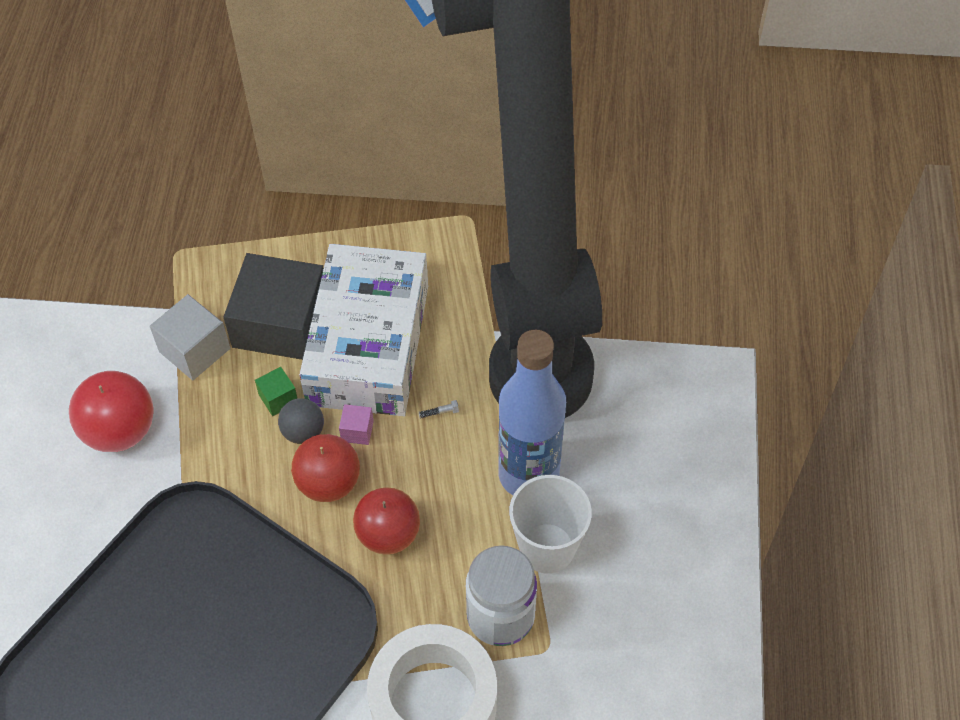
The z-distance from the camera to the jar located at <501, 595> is 3.9ft.
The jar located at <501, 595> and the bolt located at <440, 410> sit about 0.8ft from each other.
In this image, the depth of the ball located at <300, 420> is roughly 4.4ft.
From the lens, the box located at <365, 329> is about 4.5ft away.
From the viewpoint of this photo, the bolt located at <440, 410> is 4.6ft away.
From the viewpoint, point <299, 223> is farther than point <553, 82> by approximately 4.3ft.
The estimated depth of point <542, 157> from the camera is 3.8ft.
